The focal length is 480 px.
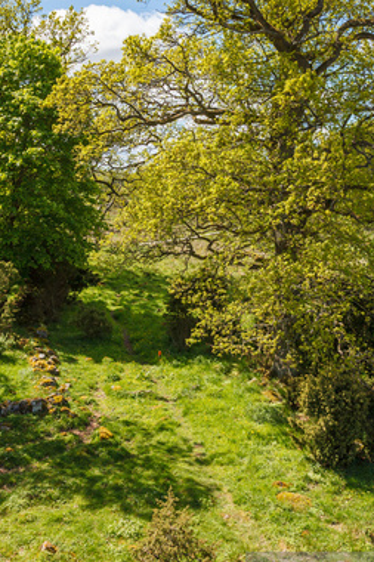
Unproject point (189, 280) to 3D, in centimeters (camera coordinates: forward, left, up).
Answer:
(1838, -11, 13)

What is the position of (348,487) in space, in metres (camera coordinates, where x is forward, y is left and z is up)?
(12.32, -3.79, -4.73)

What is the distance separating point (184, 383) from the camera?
58.5ft

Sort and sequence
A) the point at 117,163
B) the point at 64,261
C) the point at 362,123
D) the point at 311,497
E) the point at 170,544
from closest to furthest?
the point at 170,544 → the point at 311,497 → the point at 362,123 → the point at 117,163 → the point at 64,261

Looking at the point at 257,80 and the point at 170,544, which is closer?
the point at 170,544

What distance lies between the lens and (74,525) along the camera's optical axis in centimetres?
1028

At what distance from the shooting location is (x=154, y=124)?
17.4m

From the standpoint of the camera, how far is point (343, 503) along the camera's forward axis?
11636 mm

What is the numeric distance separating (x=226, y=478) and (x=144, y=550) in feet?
16.4

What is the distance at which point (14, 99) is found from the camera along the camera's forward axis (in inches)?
798

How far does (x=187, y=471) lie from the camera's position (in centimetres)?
1277

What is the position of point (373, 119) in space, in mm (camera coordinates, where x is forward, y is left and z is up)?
(14249, -5723, 4988)

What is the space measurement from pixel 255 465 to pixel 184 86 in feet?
39.9

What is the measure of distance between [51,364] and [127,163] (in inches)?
311

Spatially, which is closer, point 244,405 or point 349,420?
point 349,420

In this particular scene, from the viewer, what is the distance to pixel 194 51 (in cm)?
1631

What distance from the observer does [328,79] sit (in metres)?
15.0

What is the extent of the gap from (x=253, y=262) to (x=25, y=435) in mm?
8218

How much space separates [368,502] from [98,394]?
8651 millimetres

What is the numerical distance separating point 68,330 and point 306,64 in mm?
14982

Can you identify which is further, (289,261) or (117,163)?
(117,163)

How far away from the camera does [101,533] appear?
1017cm

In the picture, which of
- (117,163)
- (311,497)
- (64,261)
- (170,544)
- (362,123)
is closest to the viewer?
(170,544)
